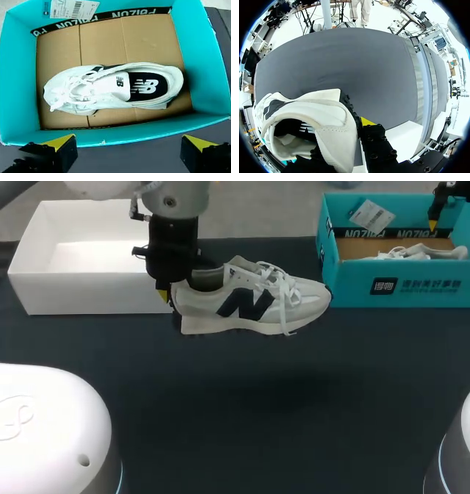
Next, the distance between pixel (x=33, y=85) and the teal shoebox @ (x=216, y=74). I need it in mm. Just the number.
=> 412
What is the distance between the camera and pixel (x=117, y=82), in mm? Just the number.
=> 250
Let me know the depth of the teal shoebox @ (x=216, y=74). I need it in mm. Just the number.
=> 201
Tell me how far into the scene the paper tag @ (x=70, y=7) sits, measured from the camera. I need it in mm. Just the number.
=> 287
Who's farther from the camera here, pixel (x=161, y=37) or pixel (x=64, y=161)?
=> pixel (x=161, y=37)
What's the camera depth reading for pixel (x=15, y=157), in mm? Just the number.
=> 348
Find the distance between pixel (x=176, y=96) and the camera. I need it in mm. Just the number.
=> 320
